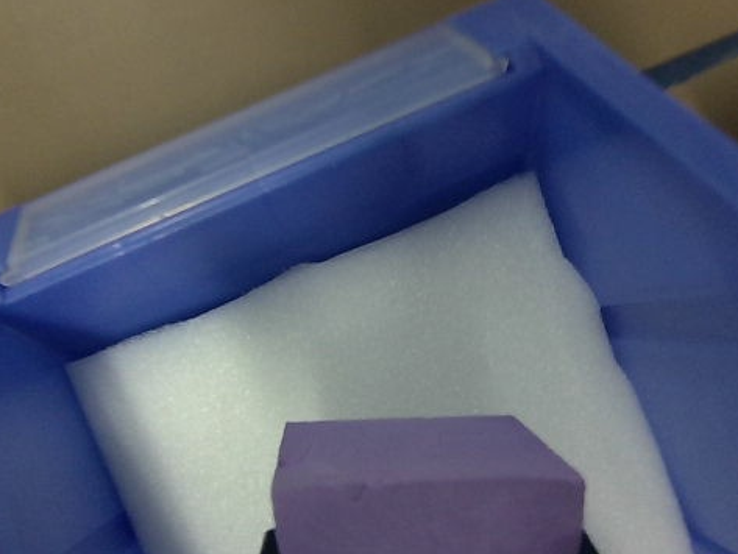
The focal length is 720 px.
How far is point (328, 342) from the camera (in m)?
0.239
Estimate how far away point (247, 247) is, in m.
0.223
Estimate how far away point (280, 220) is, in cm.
21.7
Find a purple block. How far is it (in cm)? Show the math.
Position in the image: (429, 532)
Edge pixels: (280, 549), (578, 549)
Size in the image = 578 - 280 = 298 px
Actual size ≈ 5.6 cm
Depth = focal length · actual size / size in the image = 720 · 5.6 / 298 = 13.5 cm
